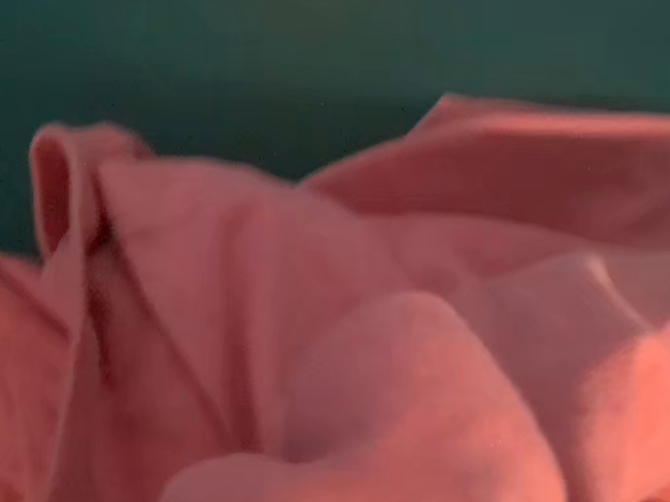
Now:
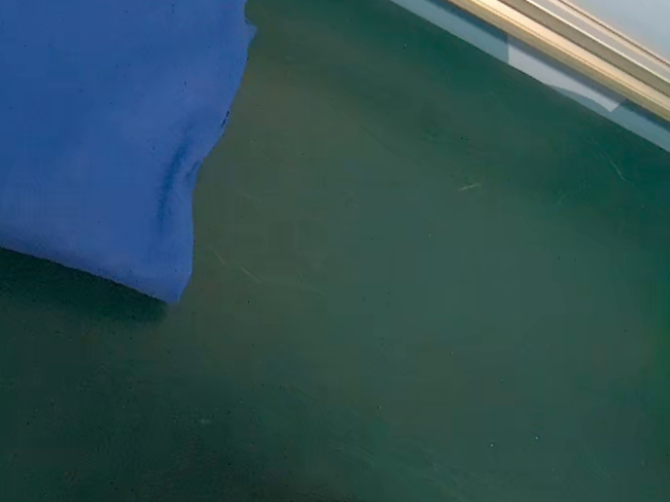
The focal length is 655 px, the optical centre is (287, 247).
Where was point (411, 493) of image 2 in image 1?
[548, 73]
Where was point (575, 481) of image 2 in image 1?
out of view
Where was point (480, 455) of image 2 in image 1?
[640, 18]
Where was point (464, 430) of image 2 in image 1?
out of view
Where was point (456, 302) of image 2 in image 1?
out of view
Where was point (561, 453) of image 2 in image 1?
out of view
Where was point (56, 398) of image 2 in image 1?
[50, 3]
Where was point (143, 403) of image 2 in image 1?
out of view
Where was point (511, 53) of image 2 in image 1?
out of view
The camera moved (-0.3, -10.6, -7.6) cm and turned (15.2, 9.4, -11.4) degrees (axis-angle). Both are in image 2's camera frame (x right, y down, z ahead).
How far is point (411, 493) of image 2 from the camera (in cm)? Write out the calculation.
Match in image 1: (548, 73)
Lens distortion: small, but non-square pixels can throw off triangulation
Estimated depth: about 37.9 cm
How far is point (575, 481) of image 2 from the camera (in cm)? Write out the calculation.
Match in image 1: out of view, so can't triangulate
Estimated depth: about 43.7 cm
